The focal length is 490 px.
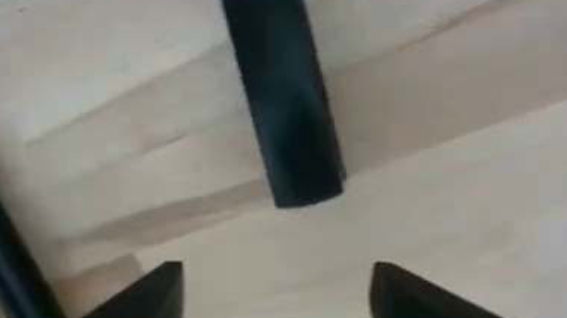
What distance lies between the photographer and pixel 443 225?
0.25m

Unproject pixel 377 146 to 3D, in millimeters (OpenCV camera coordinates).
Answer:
(44, -6, 242)

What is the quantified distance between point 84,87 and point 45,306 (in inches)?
4.86

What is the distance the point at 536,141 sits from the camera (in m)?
0.24

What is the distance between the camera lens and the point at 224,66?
0.24 m

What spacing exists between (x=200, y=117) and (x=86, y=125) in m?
0.06

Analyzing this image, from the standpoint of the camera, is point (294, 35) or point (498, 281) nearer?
point (294, 35)

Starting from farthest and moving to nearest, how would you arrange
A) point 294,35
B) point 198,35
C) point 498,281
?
point 498,281 > point 198,35 > point 294,35

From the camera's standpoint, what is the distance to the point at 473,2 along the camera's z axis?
227mm

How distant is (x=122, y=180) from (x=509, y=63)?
193mm

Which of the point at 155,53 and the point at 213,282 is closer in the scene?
the point at 155,53

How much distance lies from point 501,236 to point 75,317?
0.779 ft

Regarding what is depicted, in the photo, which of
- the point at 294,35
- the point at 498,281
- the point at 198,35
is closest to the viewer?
the point at 294,35

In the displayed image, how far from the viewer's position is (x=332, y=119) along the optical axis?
0.24 metres

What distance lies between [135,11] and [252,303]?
0.16 metres

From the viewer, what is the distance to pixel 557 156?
239 millimetres

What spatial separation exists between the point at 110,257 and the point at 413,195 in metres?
0.17

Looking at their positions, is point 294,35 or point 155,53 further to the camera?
point 155,53

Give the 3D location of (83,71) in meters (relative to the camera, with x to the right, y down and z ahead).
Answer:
(-0.100, -0.044, 0.238)

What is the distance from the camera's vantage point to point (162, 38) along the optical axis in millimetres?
234

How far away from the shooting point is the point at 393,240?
0.25m

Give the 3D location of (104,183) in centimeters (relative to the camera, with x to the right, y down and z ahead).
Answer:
(-9.6, 1.3, 25.1)

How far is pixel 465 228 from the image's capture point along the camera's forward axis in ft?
0.81
